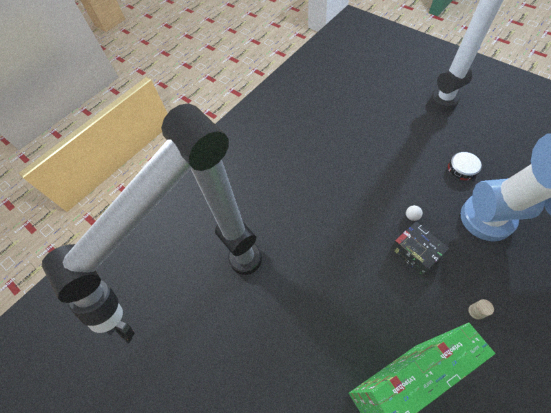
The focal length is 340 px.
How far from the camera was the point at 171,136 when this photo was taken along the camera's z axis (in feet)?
1.568

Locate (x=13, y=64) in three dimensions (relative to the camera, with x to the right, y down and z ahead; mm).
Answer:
(-1442, -783, 1873)

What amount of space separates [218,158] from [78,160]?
5.197ft

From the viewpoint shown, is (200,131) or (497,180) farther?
(497,180)

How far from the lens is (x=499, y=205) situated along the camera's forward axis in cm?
80.8

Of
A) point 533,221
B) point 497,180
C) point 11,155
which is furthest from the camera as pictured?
point 11,155

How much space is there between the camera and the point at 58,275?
0.551m

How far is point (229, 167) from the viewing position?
1103mm

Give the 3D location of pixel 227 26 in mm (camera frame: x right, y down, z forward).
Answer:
(-367, -1381, 2609)

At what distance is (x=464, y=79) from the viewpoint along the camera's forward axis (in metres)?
1.056

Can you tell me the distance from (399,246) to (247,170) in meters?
0.511

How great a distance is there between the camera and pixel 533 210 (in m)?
0.813

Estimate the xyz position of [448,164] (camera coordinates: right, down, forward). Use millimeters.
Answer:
(529, -129, 1038)

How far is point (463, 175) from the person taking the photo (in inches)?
39.22

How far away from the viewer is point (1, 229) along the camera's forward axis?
186.8 centimetres

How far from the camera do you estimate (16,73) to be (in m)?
1.907

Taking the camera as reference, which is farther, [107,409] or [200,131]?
[107,409]

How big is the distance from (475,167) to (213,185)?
32.15 inches

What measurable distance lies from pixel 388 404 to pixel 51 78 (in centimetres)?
243.1

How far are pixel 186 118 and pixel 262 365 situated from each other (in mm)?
615

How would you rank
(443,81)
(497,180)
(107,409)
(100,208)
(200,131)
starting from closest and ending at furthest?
1. (200,131)
2. (107,409)
3. (497,180)
4. (443,81)
5. (100,208)

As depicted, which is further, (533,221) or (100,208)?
(100,208)

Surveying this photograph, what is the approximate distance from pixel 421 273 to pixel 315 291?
280 mm
